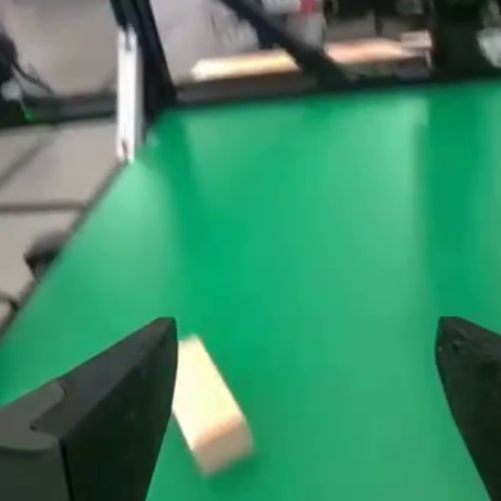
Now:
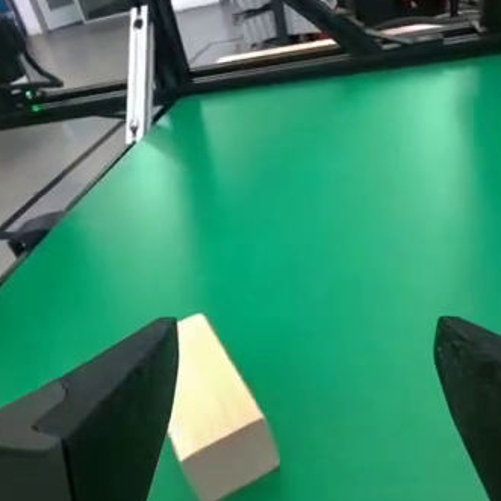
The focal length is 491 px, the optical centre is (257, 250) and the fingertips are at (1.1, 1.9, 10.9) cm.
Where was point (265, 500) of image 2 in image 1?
[245, 481]
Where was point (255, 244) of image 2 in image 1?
[233, 262]
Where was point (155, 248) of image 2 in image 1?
[149, 262]
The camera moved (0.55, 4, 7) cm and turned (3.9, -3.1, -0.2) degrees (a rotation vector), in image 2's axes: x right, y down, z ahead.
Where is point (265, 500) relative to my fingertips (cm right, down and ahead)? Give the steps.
Same point in image 1: (245, 481)
Lens distortion: too large to triangulate
Estimated depth ≈ 15.7 cm
Right of the camera = (x − centre x) × depth / focal length = (265 − 257) × 15.7 / 491 = 0.3 cm
Down from the camera = (y − centre y) × depth / focal length = (500 − 250) × 15.7 / 491 = 8.0 cm
Offset = (right, down, depth) − fingertips = (0.3, 8.0, 15.7) − (1.1, 1.9, 10.9) = (-0.8, 6.1, 4.8) cm
If I closed now, would that point be between the fingertips? no
